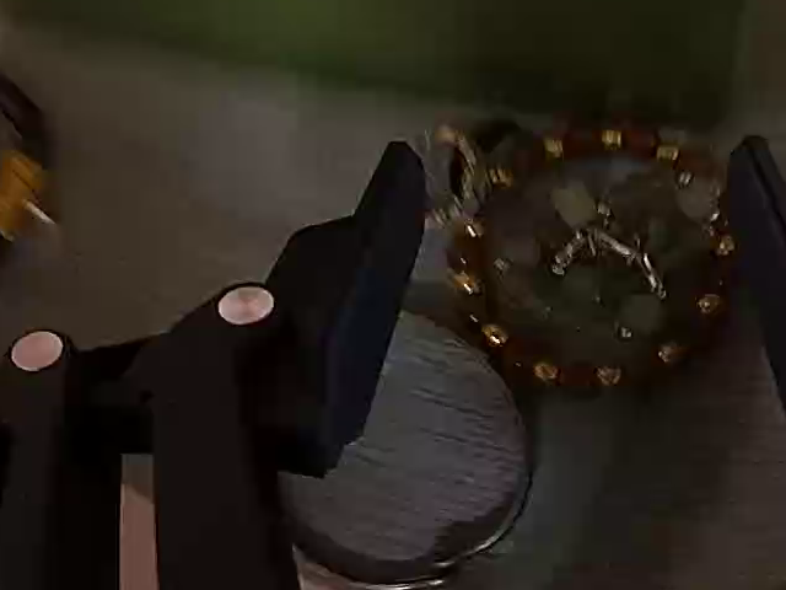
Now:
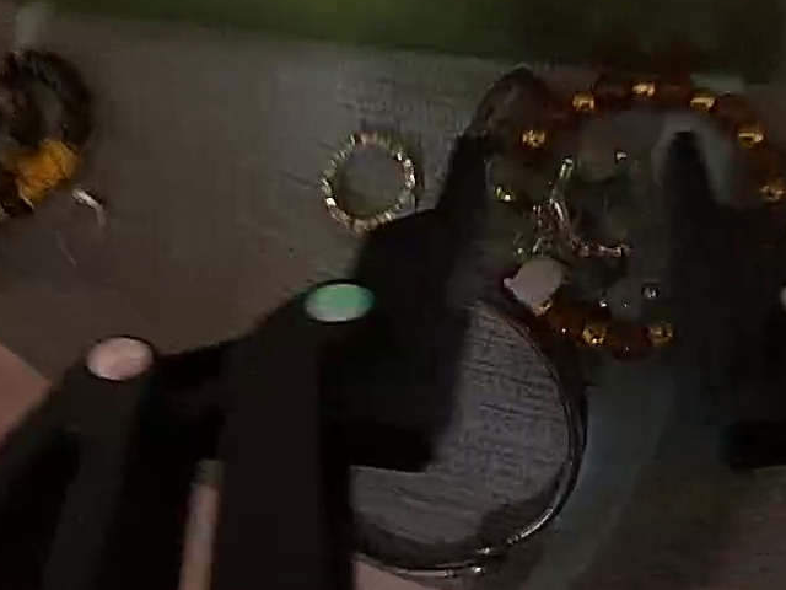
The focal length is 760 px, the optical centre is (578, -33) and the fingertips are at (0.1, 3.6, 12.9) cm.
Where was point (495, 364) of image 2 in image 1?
[440, 393]
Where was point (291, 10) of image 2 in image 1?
[256, 45]
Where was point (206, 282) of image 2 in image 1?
[163, 309]
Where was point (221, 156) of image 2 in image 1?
[181, 187]
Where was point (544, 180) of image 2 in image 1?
[508, 220]
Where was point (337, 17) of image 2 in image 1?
[302, 56]
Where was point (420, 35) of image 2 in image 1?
[386, 78]
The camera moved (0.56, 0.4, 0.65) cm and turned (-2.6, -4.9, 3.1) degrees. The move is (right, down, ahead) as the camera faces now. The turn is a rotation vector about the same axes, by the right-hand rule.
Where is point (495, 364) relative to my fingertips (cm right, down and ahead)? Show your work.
In image 1: (440, 393)
Lens distortion: too large to triangulate
Estimated depth: about 13.1 cm
Right of the camera: about -1.6 cm
Down from the camera: about 7.6 cm
From the fingertips = (right, down, depth) - fingertips = (-1.6, 7.6, 13.1) - (0.1, 3.6, 12.9) = (-1.7, 4.0, 0.2) cm
Would closing now pinch that exact spot? no
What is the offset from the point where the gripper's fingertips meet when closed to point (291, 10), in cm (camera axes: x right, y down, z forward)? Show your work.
In image 1: (256, 45)
Lens distortion: too large to triangulate
Estimated depth: about 16.2 cm
Right of the camera: about -6.4 cm
Down from the camera: about 1.0 cm
From the fingertips = (right, down, depth) - fingertips = (-6.4, 1.0, 16.2) - (0.1, 3.6, 12.9) = (-6.5, -2.6, 3.3) cm
Would closing now pinch that exact spot? no
